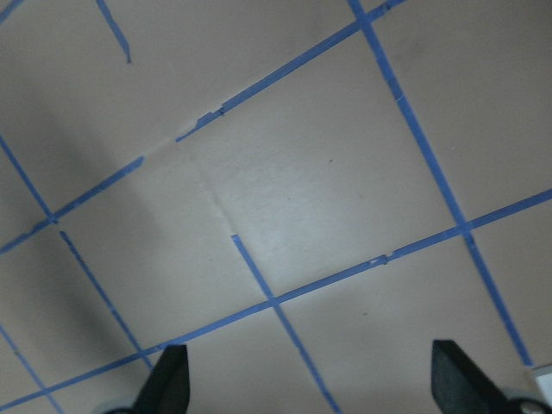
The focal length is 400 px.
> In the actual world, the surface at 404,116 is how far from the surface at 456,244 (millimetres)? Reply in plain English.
About 151mm apart.
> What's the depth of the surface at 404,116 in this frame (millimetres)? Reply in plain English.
The camera is 413mm from the surface at 404,116.
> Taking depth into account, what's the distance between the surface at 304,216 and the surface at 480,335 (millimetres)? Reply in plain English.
They're about 245mm apart.
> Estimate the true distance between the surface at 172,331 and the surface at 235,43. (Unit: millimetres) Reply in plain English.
My estimate is 399mm.
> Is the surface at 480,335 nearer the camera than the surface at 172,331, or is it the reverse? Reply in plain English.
Pretty sure it's the surface at 480,335.
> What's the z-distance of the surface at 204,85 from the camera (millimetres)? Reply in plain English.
Close to 456mm.
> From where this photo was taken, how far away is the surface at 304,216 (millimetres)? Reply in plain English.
It's 473mm away.
